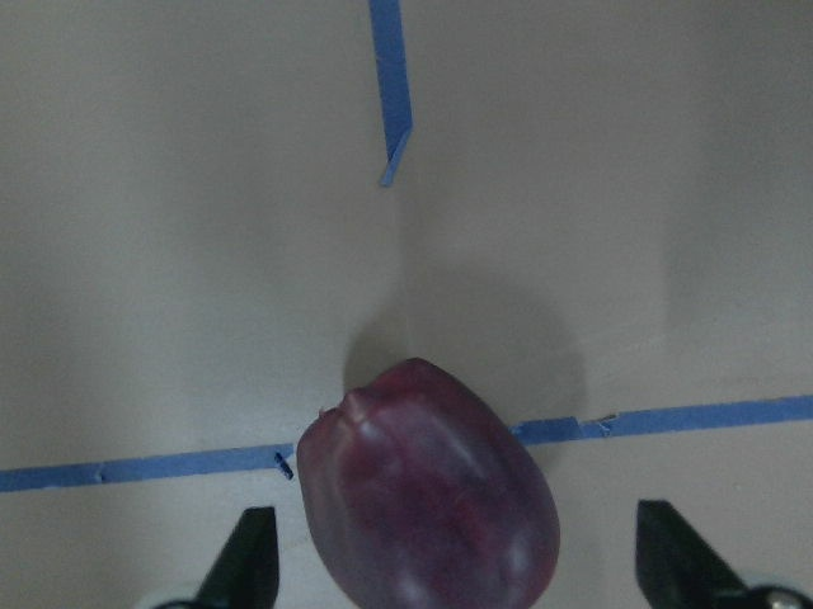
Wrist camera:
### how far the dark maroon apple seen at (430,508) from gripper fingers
0.5 in in a straight line.

